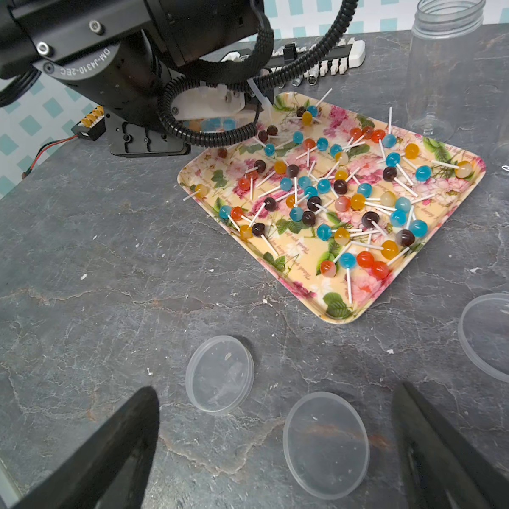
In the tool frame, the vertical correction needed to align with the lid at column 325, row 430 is 10.6 centimetres down.
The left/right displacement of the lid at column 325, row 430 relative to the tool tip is 3.6 centimetres to the right.
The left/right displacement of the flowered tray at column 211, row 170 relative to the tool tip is 8.6 centimetres to the left.
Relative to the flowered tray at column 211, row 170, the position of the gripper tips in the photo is lower.
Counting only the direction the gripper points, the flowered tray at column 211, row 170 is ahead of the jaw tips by 33.3 centimetres.
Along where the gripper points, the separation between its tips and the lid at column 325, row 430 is 6.1 centimetres.
